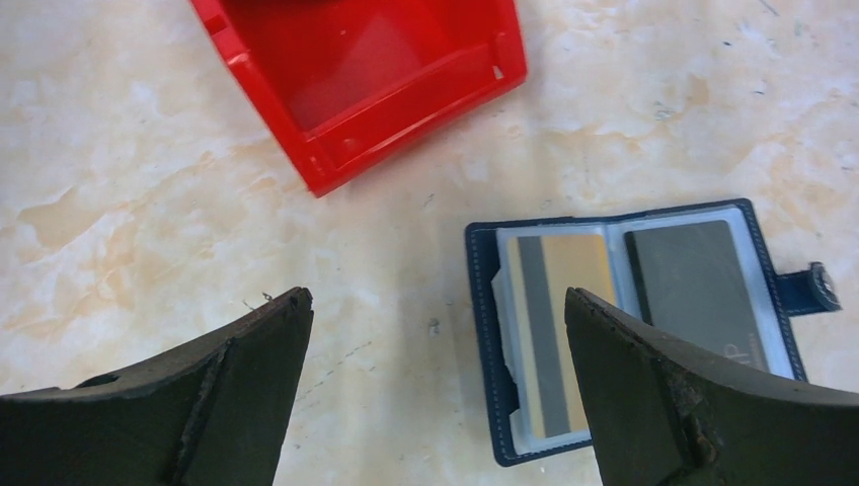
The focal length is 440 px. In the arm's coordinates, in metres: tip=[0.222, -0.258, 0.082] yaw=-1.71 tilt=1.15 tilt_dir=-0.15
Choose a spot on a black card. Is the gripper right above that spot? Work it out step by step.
Black card: at (687, 272)
Where the gripper would land: (433, 320)
Error right in the picture ≈ 0.122 m
Error up in the picture ≈ 0.021 m
Picture right, in the arm's axes = (cos(yaw), sin(yaw)) = (cos(-1.71), sin(-1.71)) = (-0.139, -0.990)
Picture up, in the arm's axes = (-sin(yaw), cos(yaw)) = (0.990, -0.139)
Move = error right · picture right + error up · picture up = 0.122 · (-0.139, -0.990) + 0.021 · (0.990, -0.139) = (0.004, -0.124) m
New position = tip + move = (0.222, -0.258) + (0.004, -0.124) = (0.226, -0.382) m
Length of the move = √(0.004² + (-0.124)²) = 0.124 m
Lined up (within 0.02 m)? 0.124 ≥ 0.02, so no
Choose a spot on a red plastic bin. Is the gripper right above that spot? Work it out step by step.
Red plastic bin: at (359, 71)
Where the gripper would land: (433, 320)
Error right in the picture ≈ -0.041 m
Error up in the picture ≈ 0.137 m
Picture right, in the arm's axes = (cos(yaw), sin(yaw)) = (cos(-1.71), sin(-1.71)) = (-0.139, -0.990)
Picture up, in the arm's axes = (-sin(yaw), cos(yaw)) = (0.990, -0.139)
Move = error right · picture right + error up · picture up = -0.041 · (-0.139, -0.990) + 0.137 · (0.990, -0.139) = (0.141, 0.022) m
New position = tip + move = (0.222, -0.258) + (0.141, 0.022) = (0.363, -0.236) m
Length of the move = √(0.141² + 0.022²) = 0.143 m
Lined up (within 0.02 m)? 0.143 ≥ 0.02, so no
